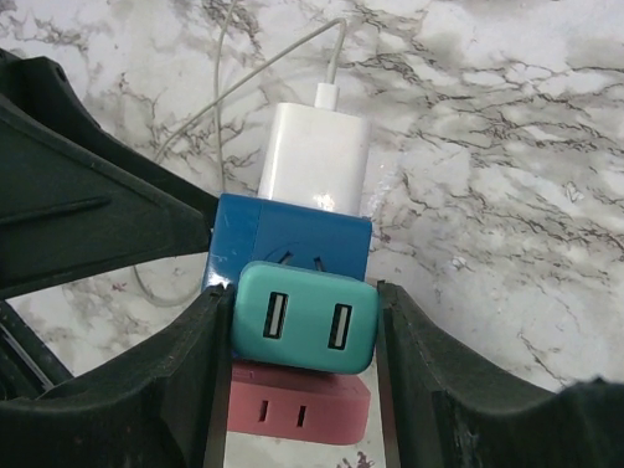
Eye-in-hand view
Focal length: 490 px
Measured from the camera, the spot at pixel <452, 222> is 27cm away.
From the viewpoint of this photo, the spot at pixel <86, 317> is 38cm away.
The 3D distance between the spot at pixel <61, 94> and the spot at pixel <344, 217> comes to 16cm.
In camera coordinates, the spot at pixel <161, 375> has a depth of 8cm.
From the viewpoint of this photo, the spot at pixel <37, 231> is 17cm away.
